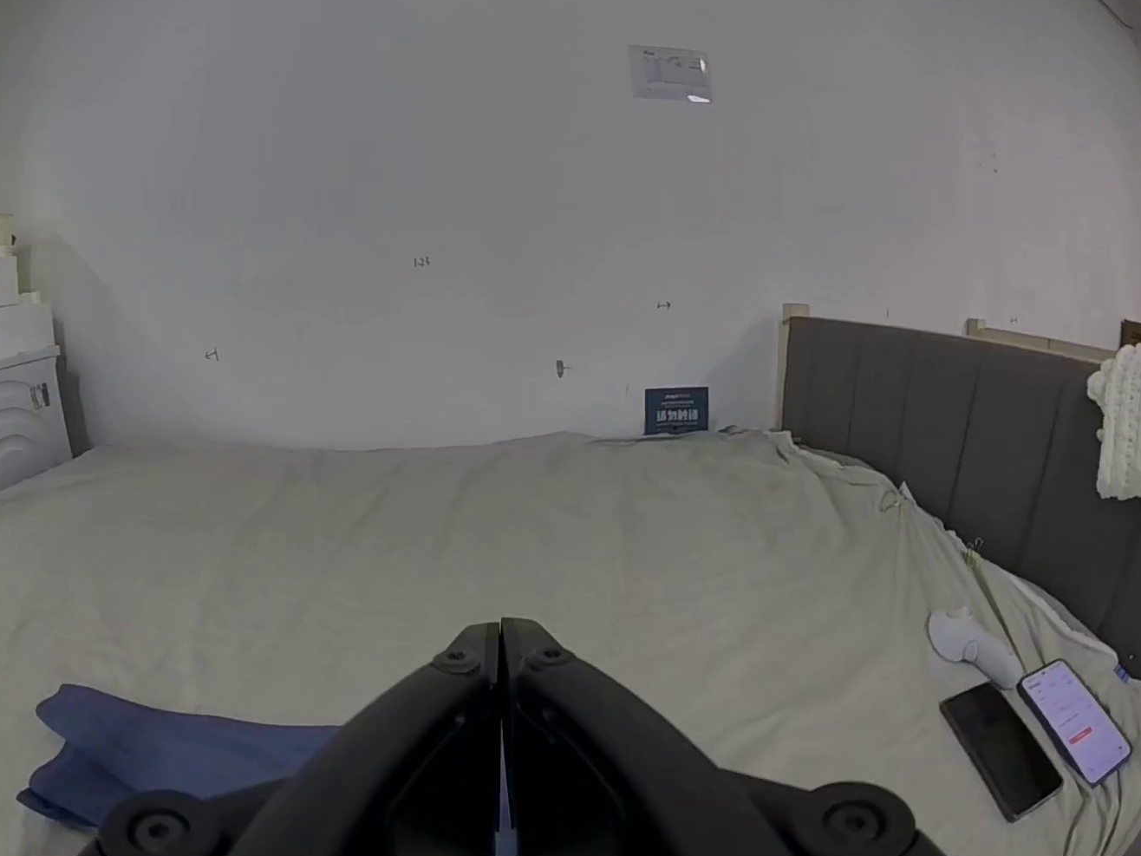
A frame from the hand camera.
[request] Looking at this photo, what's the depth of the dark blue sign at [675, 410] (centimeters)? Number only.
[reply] 125.5
